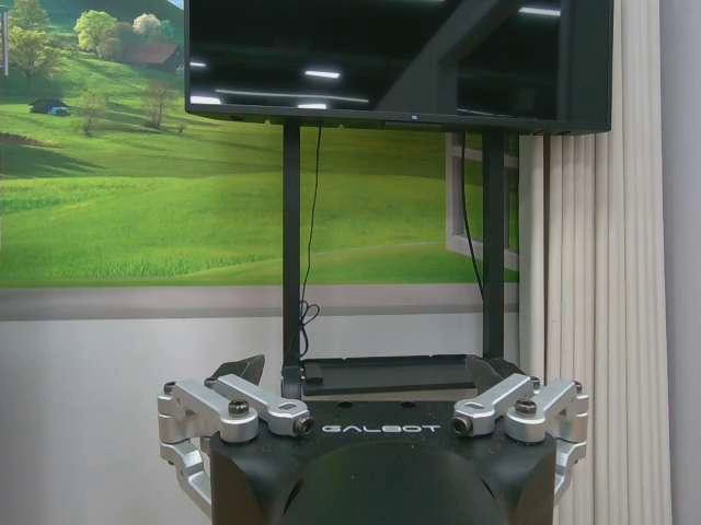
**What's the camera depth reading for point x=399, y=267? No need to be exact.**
118 cm.

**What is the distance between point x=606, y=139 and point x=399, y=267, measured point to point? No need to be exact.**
62 cm.

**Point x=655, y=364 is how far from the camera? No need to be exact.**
110 cm.

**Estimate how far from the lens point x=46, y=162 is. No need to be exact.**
109 cm.

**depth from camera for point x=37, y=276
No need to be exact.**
109 cm.

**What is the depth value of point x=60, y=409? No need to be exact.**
110 cm.

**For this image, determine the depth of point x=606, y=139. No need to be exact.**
109 cm.

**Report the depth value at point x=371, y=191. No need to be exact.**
117 cm.

